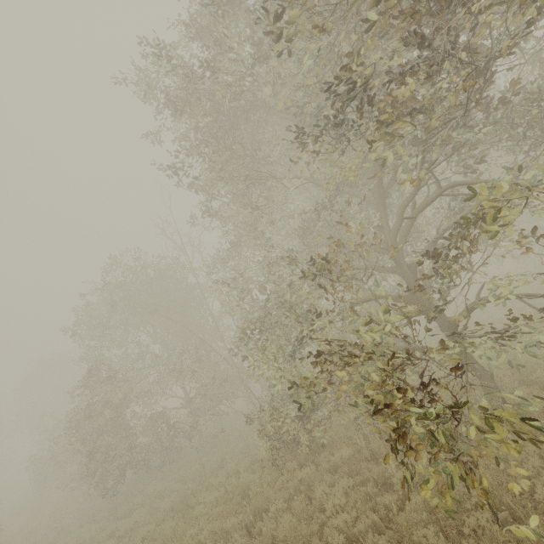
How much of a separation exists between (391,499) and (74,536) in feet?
48.1

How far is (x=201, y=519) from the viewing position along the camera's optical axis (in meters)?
8.91

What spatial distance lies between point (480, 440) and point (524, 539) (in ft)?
8.32

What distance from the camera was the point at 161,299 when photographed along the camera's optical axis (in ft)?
50.4

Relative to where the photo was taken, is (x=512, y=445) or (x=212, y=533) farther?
(x=212, y=533)

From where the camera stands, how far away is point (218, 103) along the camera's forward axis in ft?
26.2

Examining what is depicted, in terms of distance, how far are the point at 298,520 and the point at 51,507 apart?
20.1 meters

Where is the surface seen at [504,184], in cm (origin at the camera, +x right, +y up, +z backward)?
(297, 111, -347)

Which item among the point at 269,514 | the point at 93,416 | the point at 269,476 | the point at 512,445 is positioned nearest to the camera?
the point at 512,445

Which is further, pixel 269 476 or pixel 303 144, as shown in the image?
pixel 269 476

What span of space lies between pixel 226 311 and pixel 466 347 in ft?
26.5

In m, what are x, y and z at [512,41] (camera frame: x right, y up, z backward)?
(2.47, 2.36, -2.78)

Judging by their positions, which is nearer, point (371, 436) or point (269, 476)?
point (371, 436)

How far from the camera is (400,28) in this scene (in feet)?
10.8

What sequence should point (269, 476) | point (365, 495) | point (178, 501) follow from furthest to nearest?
point (178, 501), point (269, 476), point (365, 495)

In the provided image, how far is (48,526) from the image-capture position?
49.5ft

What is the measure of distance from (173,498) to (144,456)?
4.28 meters

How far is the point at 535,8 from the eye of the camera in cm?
326

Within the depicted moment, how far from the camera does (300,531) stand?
6367 millimetres

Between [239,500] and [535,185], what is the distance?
1076cm

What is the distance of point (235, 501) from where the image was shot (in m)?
8.41

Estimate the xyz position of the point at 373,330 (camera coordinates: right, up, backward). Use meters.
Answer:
(1.76, -1.01, -4.71)

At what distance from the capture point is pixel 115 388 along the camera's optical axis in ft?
45.7
